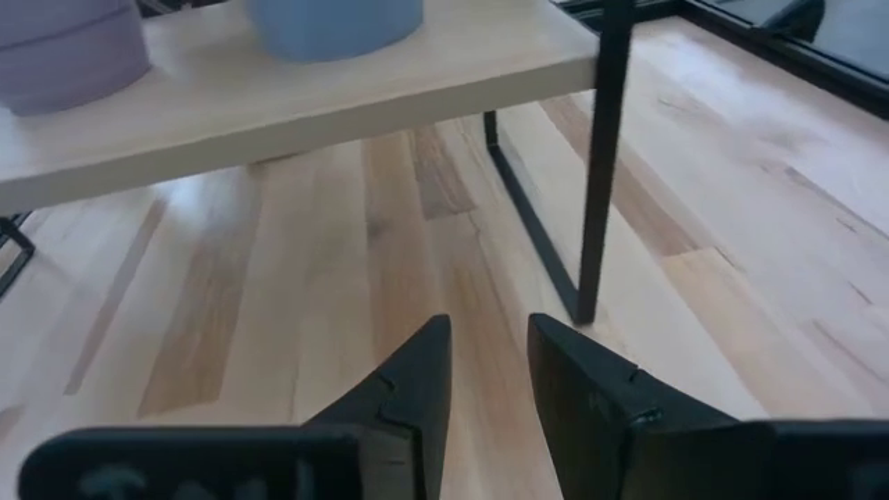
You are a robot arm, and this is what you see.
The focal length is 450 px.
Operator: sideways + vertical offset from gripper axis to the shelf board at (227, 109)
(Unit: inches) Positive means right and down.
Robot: -3.5, -1.9
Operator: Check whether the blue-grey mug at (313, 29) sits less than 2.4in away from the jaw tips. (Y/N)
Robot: N
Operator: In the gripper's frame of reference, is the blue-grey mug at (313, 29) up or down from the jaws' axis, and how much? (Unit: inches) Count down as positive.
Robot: -3.0
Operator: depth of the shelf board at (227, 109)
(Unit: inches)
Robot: 6.4
